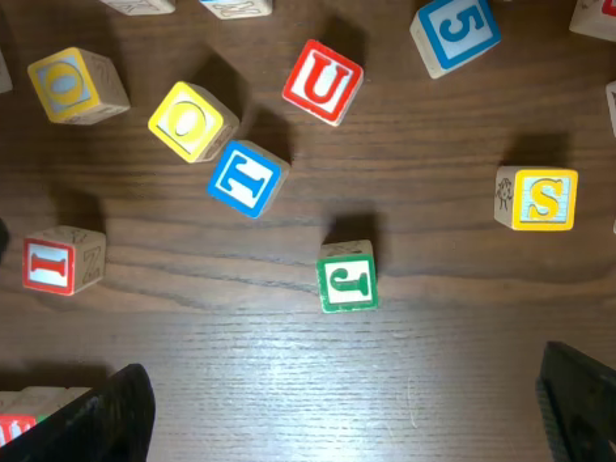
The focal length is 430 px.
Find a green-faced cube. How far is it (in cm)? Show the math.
Position in the image: (345, 268)
Edge pixels: (343, 242), (351, 311)
Apparent span = √((351 − 343)² + (311 − 242)²) = 69 px
Physical span ≈ 3.8 cm
Distance from the camera = focal length × physical span ÷ apparent span = 430 × 3.8 ÷ 69 = 23.7 cm
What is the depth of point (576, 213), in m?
0.236
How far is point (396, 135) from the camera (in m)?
0.234
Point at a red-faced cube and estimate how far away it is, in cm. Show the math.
Position in the image: (326, 79)
Edge pixels: (308, 111), (339, 53)
Apparent span = √((339 − 308)² + (111 − 53)²) = 66 px
Physical span ≈ 3.0 cm
Distance from the camera = focal length × physical span ÷ apparent span = 430 × 3.0 ÷ 66 = 19.5 cm
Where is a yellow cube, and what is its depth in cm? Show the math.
Position in the image: (81, 93)
Edge pixels: (42, 103), (115, 71)
Apparent span = √((115 − 42)² + (103 − 71)²) = 80 px
Physical span ≈ 4.0 cm
Distance from the camera = focal length × physical span ÷ apparent span = 430 × 4.0 ÷ 80 = 21.5 cm
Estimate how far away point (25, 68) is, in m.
0.239
